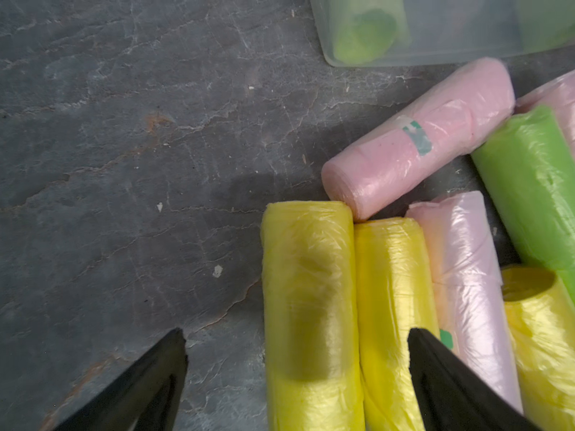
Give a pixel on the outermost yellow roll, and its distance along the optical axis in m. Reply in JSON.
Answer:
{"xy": [308, 298], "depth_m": 0.131}

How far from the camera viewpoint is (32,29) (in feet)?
0.58

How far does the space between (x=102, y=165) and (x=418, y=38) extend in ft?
0.88

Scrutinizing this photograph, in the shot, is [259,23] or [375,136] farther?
[259,23]

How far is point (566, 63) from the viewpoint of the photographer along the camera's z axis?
21.1 centimetres

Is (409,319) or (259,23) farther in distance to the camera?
(259,23)

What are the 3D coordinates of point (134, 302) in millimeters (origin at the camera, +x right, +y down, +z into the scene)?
(-105, 56, 170)

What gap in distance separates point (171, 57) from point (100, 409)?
0.664 feet

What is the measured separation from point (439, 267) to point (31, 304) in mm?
266

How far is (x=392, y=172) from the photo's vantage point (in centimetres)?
14.0

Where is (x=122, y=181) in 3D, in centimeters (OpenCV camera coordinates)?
(-11.7, -2.3, 17.4)

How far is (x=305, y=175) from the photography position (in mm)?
186

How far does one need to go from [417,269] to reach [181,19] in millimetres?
240

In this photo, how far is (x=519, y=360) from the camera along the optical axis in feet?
0.51

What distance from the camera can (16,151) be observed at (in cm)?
17.0

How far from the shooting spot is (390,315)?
0.14 meters

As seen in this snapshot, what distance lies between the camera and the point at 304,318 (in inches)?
5.15

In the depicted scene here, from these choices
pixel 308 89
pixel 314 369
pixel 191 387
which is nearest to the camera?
pixel 314 369
